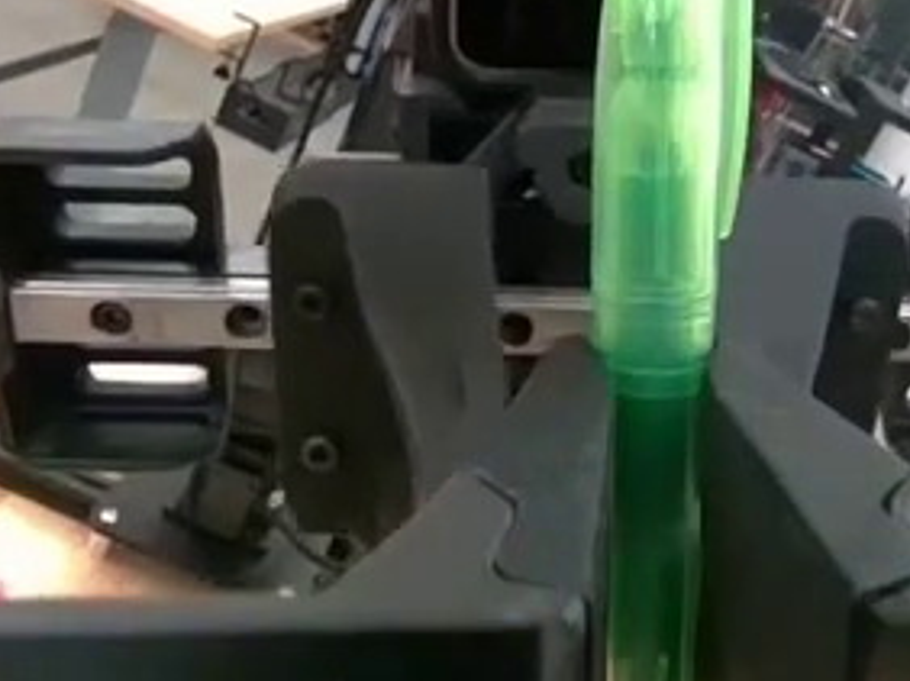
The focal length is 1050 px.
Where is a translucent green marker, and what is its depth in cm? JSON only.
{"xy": [672, 30], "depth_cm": 9.1}
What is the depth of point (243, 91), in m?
1.93
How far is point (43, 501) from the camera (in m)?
0.59
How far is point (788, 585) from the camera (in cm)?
7.2
